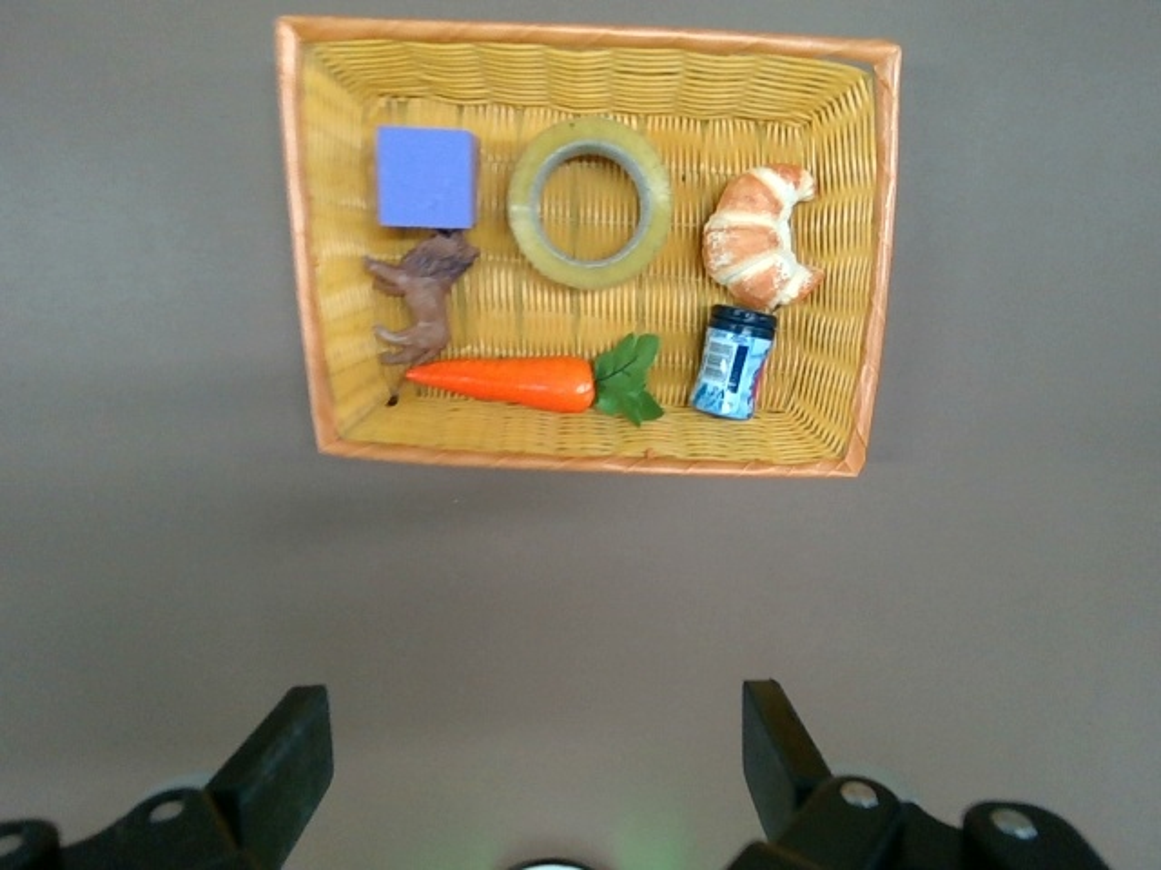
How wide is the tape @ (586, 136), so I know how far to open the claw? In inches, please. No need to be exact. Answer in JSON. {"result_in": 4}
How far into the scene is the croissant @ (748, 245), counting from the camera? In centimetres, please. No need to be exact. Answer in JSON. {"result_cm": 48}
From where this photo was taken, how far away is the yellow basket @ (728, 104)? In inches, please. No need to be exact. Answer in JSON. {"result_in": 19}
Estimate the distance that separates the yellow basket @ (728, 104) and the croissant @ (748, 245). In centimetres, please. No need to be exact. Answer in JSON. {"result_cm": 10}
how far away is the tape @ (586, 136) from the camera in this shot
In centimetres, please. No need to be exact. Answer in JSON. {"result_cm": 46}
